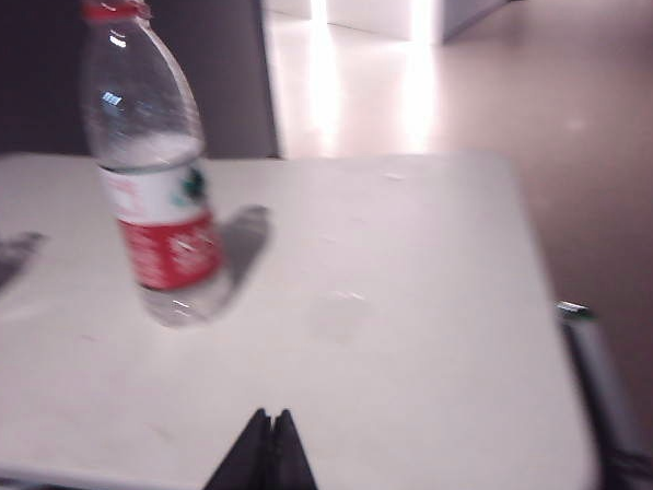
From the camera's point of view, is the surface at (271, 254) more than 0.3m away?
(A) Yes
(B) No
(A)
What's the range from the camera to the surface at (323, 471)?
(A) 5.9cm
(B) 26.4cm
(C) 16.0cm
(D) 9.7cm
(B)
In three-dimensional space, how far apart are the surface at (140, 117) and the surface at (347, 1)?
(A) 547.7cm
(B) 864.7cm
(A)
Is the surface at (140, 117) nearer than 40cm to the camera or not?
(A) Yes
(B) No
(A)
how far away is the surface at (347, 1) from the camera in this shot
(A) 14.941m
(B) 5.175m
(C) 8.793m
(B)
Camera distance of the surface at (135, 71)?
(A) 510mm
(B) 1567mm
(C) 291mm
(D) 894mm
(C)
